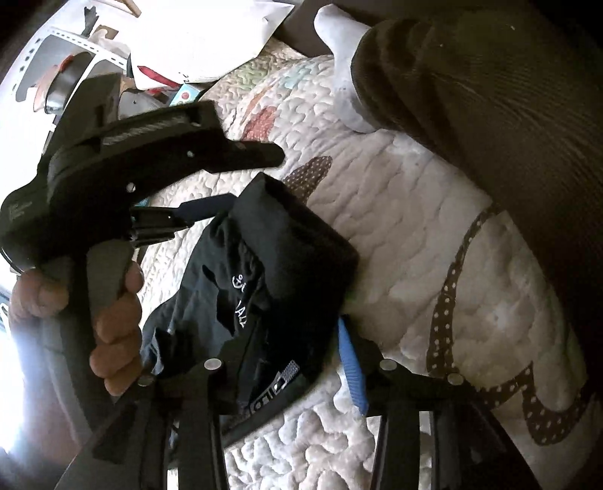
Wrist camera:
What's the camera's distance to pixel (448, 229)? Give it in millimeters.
90 millimetres.
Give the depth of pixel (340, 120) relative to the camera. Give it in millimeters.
185 millimetres.
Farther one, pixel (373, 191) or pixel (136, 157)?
Pixel (373, 191).
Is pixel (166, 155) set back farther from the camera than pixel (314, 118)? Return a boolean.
False
